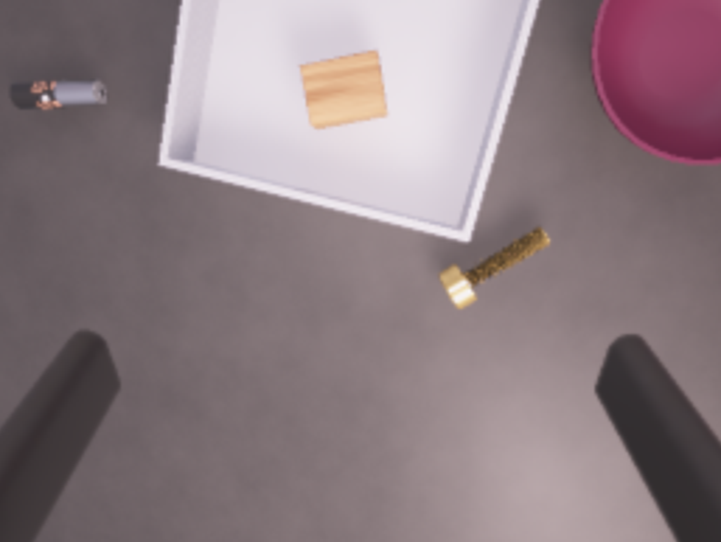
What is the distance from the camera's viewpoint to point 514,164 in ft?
1.188

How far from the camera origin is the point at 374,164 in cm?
36.9

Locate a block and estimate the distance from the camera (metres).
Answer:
(343, 91), 0.334 metres

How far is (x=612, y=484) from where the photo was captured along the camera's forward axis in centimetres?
39.4

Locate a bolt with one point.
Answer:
(500, 259)

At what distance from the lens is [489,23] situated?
0.346 metres

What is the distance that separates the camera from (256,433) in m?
0.419

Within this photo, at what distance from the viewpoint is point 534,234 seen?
35.0cm

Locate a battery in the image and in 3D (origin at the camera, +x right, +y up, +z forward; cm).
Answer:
[57, 94], at (-21.8, 12.7, 36.9)

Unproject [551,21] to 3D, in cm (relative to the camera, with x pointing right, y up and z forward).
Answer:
(12.9, 16.6, 34.4)

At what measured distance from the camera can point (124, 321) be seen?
0.414m

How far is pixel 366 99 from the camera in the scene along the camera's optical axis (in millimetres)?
333
